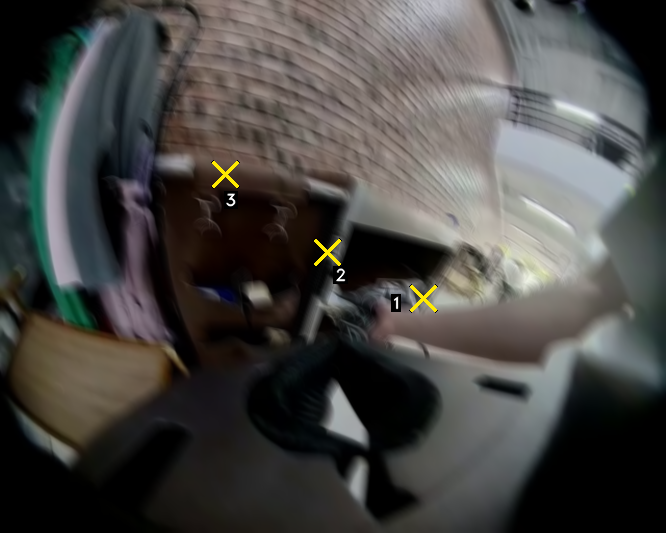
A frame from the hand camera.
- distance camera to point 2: 31 cm
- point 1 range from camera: 84 cm
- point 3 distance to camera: 15 cm
